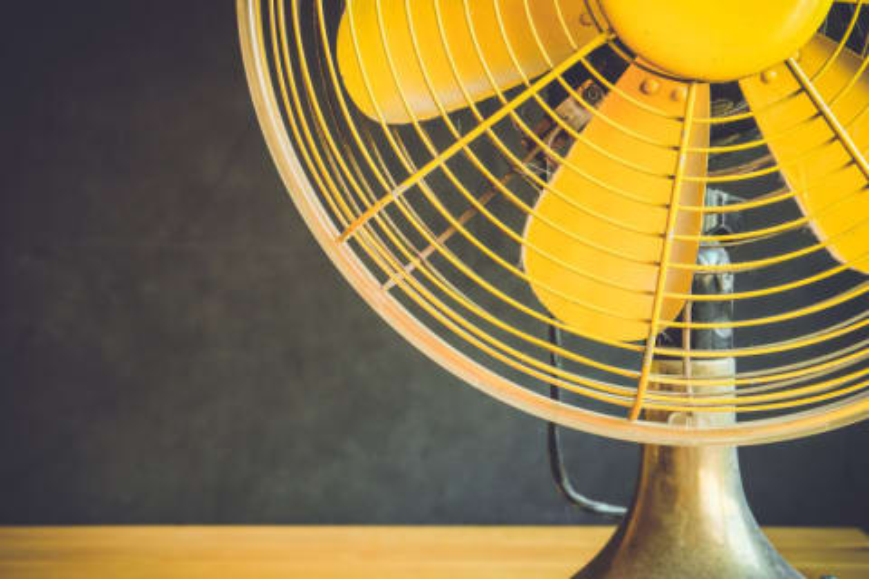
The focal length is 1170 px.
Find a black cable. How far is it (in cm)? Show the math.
Location: (558, 455)
Edges: (549, 326), (585, 511)
Size in pixels = sqrt((585 - 549)**2 + (511 - 326)**2) = 188 px
Real size ~ 10.7 cm
Depth = focal length * real size / size in pixels = 1170 * 10.7 / 188 = 66.6 cm
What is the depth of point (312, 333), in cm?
76.9
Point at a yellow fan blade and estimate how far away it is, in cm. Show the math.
Location: (625, 212)
Edges: (582, 332), (665, 82)
Size in pixels = sqrt((665 - 582)**2 + (332 - 82)**2) = 263 px
Real size ~ 11.8 cm
Depth = focal length * real size / size in pixels = 1170 * 11.8 / 263 = 52.5 cm
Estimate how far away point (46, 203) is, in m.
0.766
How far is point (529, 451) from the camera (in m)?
0.769
